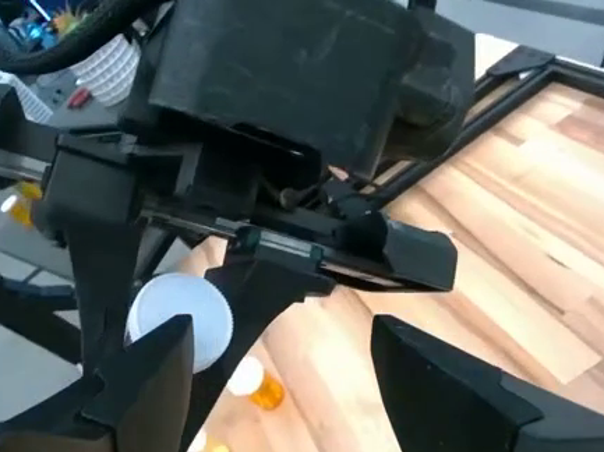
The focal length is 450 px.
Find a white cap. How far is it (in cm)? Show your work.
Pixel: (179, 293)
Endpoints: (137, 296), (231, 340)
Size in the image = √((231 - 137)² + (340 - 296)²) = 104 px
Actual size ≈ 2.8 cm
Distance = focal length · actual size / size in the image = 450 · 2.8 / 104 = 12.1 cm
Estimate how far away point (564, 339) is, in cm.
42.7
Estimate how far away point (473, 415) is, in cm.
6.7
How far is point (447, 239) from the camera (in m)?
0.155
